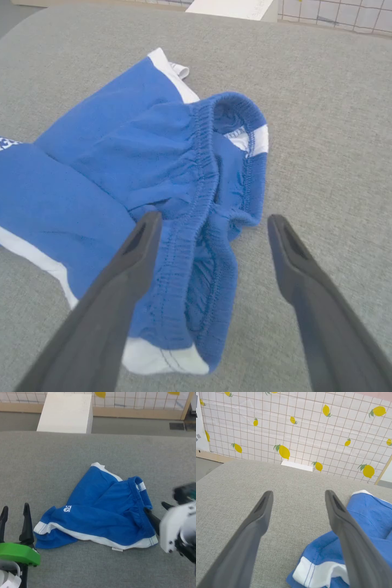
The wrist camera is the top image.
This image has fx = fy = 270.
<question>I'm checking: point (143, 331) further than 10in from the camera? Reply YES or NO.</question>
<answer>NO</answer>
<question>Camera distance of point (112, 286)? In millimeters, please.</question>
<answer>75mm</answer>
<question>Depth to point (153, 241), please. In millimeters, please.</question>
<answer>96mm</answer>
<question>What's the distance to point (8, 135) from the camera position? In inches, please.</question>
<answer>11.5in</answer>
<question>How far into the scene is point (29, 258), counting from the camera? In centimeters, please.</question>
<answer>19.4cm</answer>
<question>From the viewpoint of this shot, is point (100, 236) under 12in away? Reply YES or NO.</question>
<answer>YES</answer>
